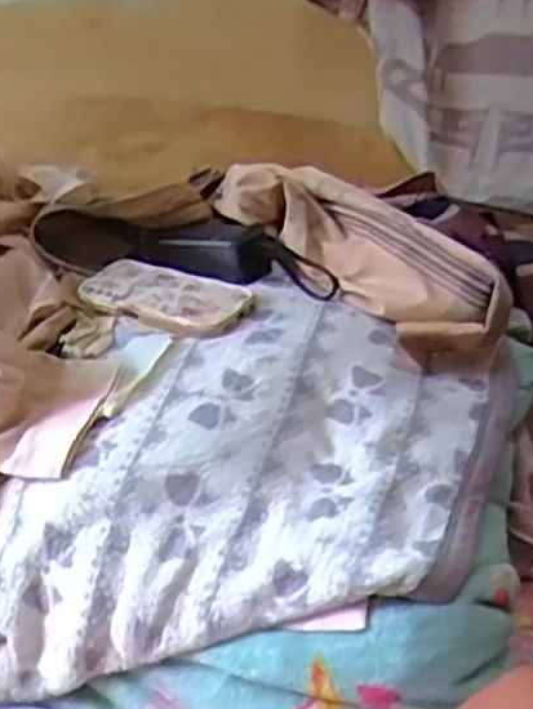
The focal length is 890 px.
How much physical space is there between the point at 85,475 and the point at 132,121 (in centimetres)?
78.2

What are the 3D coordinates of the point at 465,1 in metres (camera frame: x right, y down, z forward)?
(0.295, -0.522, 1.369)

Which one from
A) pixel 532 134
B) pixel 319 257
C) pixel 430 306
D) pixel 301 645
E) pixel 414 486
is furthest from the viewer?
pixel 532 134

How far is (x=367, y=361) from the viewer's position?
0.779 metres

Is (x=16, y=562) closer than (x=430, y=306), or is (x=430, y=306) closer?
(x=16, y=562)

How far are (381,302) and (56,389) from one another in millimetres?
304

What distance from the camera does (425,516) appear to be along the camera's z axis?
63.4 cm

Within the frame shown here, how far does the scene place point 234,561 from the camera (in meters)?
0.621

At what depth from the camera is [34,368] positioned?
0.766 m

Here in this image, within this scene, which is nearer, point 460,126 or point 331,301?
point 331,301

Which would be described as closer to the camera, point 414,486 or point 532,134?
point 414,486

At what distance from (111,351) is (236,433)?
0.164 metres

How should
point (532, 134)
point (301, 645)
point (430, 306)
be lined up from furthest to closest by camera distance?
point (532, 134) → point (430, 306) → point (301, 645)

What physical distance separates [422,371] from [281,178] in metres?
0.296

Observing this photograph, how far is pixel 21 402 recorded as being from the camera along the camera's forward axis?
738mm

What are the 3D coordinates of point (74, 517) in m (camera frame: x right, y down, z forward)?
(-0.145, 0.123, 0.658)

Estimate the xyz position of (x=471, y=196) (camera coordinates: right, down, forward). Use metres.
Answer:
(0.277, -0.212, 1.221)

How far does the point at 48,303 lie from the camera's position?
2.713ft

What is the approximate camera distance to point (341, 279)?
2.843ft

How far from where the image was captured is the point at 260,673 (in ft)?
1.936

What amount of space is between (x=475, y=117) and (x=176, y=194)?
48.5 cm

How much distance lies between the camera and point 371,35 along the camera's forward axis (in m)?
1.255

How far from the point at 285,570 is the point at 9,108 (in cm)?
99.5
